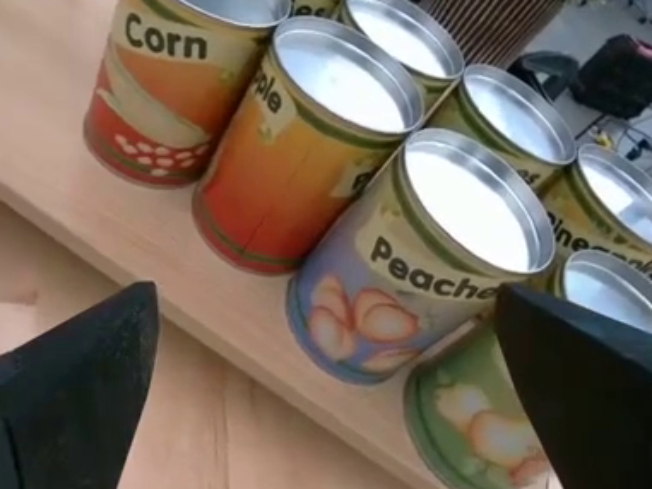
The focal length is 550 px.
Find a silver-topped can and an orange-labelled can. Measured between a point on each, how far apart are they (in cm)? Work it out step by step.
Silver-topped can: pixel (377, 12), depth: about 27.0 cm
Orange-labelled can: pixel (331, 110), depth: about 19.8 cm
Offset in the image plane: about 6.7 cm
Depth offset = 27.0 - 19.8 = 7.2 cm
Straight-line distance = sqrt(offset in the image plane^2 + depth offset^2) = sqrt(6.7^2 + 7.2^2) = 9.8 cm
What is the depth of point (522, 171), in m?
0.243
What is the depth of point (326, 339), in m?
0.239
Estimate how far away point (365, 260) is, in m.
0.212
